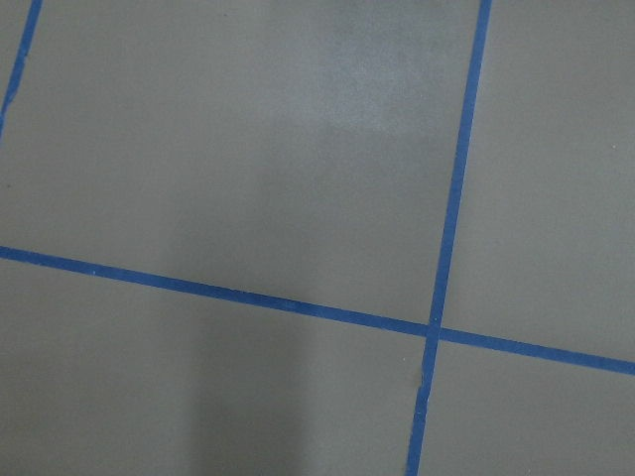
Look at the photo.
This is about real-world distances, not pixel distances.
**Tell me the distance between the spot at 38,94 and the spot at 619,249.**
51.7 cm

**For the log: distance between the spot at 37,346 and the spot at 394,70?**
38.3 cm

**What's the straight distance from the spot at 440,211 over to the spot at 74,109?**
33.0 cm

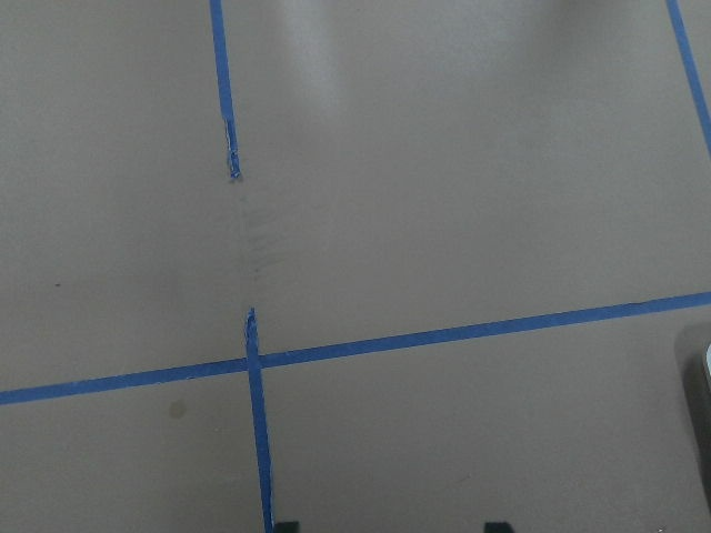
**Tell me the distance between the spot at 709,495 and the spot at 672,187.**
24.2 cm

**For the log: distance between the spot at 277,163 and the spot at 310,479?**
24.7 cm

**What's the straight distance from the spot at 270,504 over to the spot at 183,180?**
26.0 cm

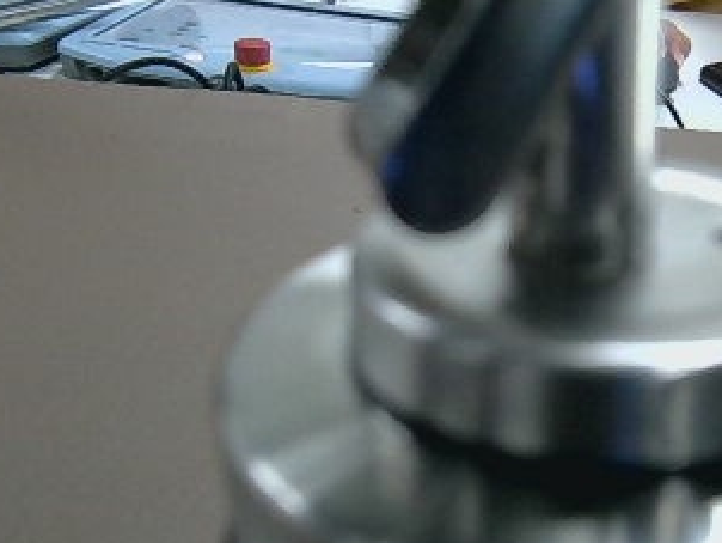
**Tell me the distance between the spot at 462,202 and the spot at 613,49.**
2.9 cm

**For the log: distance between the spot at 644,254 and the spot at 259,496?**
6.6 cm

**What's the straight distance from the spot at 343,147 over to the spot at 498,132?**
43.5 cm

